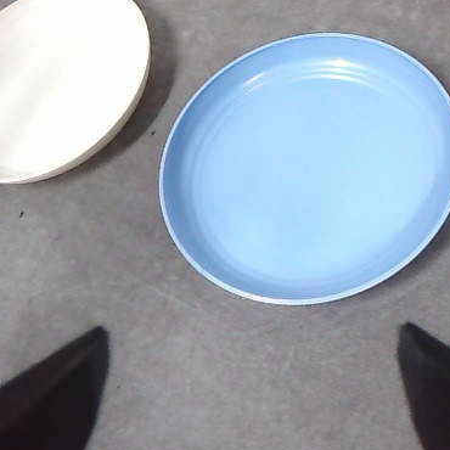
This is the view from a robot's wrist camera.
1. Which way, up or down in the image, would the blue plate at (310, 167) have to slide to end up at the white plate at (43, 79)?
up
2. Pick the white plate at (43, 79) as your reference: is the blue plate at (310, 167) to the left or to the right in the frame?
right
